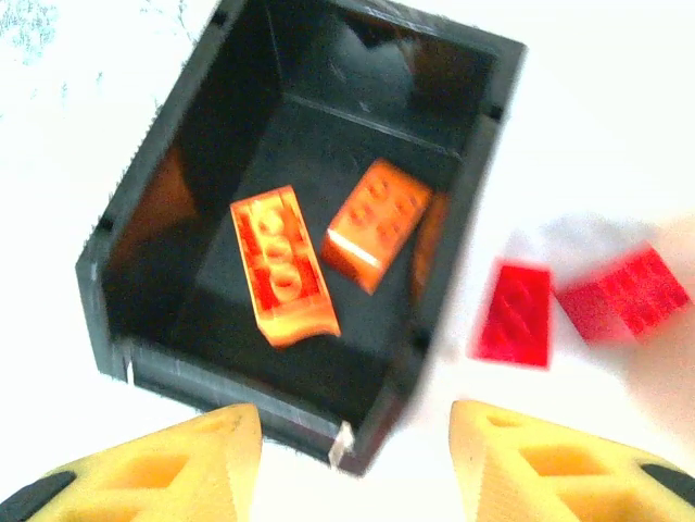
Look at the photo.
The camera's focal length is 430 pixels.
If you cropped inward from the right edge of this photo, which would be cut off first, the orange brick at column 293, row 307 or the red lego at column 626, row 298? the red lego
Would the left-right distance between the red lego at column 626, row 298 and the orange brick at column 293, row 307 start shrinking if the red lego at column 626, row 298 rolled toward the left of the picture? yes
